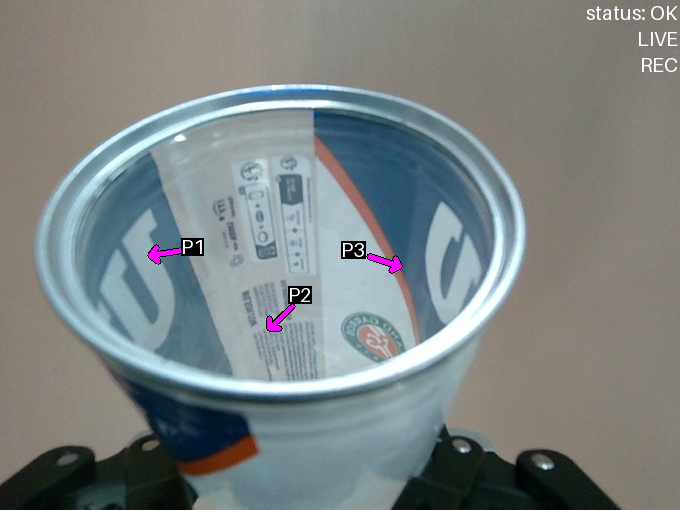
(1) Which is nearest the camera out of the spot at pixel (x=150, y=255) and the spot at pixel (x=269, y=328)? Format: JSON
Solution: {"answer": "spot at pixel (x=150, y=255)"}
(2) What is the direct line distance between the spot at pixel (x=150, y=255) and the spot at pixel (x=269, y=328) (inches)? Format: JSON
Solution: {"answer_in": 2.6}
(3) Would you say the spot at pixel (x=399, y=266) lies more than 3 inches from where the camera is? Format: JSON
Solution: {"answer": true}
